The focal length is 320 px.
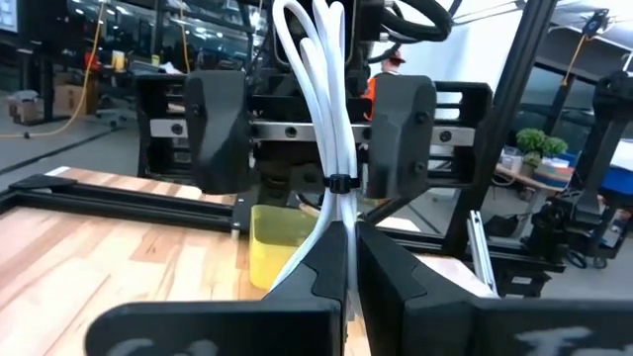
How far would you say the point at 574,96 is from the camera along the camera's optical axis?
184.62 inches

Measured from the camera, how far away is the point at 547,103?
4.683 meters

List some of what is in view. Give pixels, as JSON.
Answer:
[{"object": "dark tie band", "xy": [340, 184]}]

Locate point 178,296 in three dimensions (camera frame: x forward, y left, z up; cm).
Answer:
(35.5, 15.8, -12.8)

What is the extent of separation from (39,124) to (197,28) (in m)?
1.963

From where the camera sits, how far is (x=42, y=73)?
332.4cm

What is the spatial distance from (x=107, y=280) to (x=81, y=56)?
150.66 inches

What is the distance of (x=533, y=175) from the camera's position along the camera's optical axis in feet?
9.394

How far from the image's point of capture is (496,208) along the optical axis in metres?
3.498

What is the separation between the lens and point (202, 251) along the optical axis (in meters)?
0.450

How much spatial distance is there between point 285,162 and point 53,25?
166.84 inches

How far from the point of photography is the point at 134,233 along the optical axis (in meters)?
0.451

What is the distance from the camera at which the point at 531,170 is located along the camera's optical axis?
2.920 meters

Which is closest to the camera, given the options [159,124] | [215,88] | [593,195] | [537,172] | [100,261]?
[215,88]

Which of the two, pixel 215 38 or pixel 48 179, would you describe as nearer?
pixel 48 179

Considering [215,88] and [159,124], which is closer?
[215,88]

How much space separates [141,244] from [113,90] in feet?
12.662

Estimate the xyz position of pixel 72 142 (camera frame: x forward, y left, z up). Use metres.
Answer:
(2.920, 2.277, 0.353)
